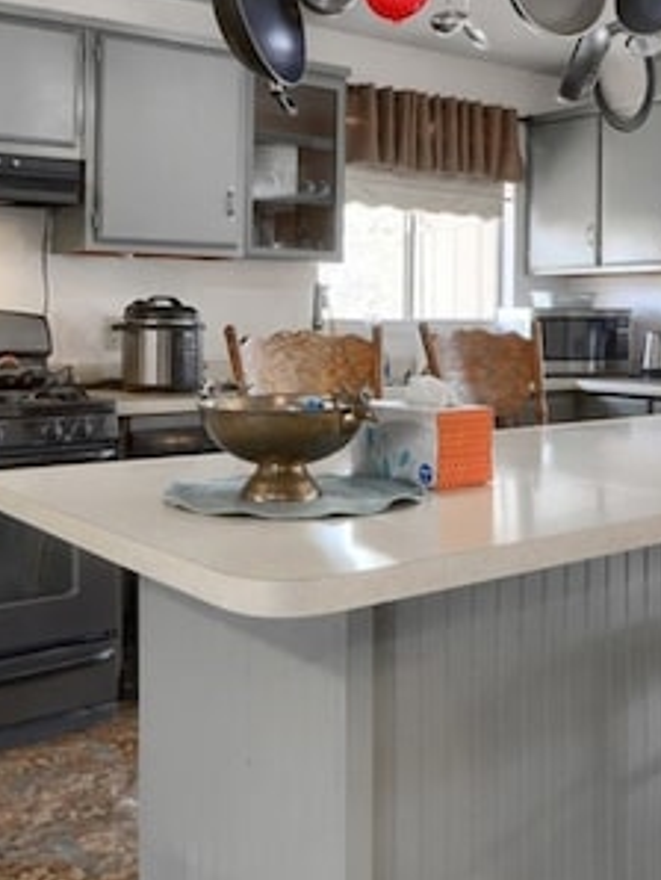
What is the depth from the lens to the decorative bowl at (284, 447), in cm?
146.3
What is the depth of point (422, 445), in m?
1.660
